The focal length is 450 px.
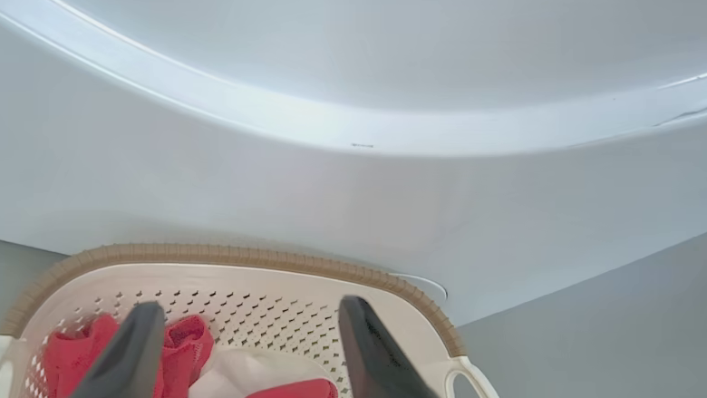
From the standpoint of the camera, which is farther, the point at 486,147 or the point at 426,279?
the point at 426,279

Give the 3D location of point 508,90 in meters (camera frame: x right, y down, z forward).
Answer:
(0.065, -0.046, 0.208)

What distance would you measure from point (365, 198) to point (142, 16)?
0.14 meters

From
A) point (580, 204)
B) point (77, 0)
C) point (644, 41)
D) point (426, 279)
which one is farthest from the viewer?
point (426, 279)

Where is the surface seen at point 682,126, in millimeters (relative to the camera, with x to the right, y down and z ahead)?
(136, -30, 212)

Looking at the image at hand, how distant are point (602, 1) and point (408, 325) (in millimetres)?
218

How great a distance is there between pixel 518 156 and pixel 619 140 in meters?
0.04

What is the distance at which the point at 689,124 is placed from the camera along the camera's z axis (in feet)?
0.69

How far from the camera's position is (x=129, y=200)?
242mm

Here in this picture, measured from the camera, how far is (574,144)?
220mm

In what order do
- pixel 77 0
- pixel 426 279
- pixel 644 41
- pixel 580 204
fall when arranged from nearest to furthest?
pixel 77 0
pixel 644 41
pixel 580 204
pixel 426 279

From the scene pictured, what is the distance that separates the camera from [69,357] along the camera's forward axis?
8.49 inches

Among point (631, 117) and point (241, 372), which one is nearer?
point (631, 117)

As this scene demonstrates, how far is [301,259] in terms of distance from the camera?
0.29m

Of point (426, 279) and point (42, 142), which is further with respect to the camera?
point (426, 279)

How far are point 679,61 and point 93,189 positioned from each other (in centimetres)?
27.8

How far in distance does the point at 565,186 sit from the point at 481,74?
8.5 centimetres

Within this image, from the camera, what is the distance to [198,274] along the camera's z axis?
260 mm

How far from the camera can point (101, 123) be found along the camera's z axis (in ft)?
0.61

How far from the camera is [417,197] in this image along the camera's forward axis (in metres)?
0.25

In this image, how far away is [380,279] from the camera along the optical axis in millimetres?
302

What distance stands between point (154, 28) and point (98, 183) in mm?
105

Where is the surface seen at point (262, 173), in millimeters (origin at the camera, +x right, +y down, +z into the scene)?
(-47, -13, 228)
